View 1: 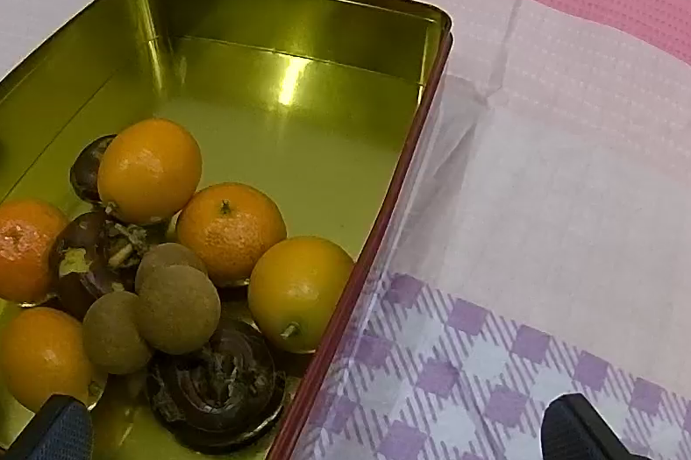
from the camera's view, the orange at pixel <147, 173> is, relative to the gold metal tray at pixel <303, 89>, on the left.
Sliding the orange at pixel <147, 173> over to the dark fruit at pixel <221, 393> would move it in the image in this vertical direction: down.
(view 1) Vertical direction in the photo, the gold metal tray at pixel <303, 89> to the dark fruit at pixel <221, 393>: down.
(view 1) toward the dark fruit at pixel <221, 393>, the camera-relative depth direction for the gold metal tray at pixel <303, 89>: closer
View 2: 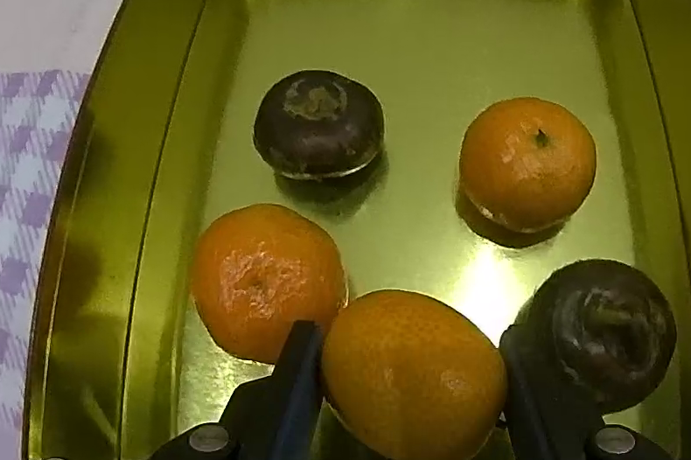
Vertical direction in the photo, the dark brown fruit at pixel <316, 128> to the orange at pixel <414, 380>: down.
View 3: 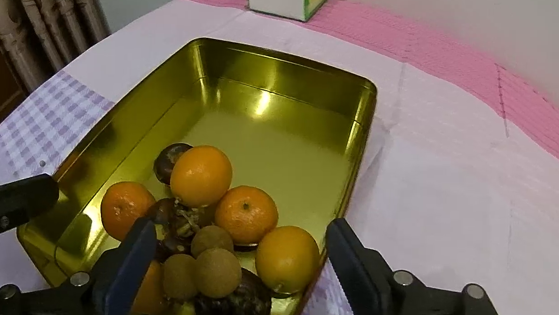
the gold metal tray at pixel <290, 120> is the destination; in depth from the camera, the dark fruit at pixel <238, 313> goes farther
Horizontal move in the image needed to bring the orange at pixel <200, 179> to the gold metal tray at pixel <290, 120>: right.
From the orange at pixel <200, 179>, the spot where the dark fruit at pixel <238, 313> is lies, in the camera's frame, 2.2 centimetres right, 6.7 centimetres down and 3.2 centimetres back.
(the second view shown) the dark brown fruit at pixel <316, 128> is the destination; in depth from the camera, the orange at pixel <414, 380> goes farther
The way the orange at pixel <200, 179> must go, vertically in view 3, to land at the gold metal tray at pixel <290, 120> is up.
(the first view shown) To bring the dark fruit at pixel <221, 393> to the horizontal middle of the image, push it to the right.
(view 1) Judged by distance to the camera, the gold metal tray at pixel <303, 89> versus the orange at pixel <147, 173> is farther.
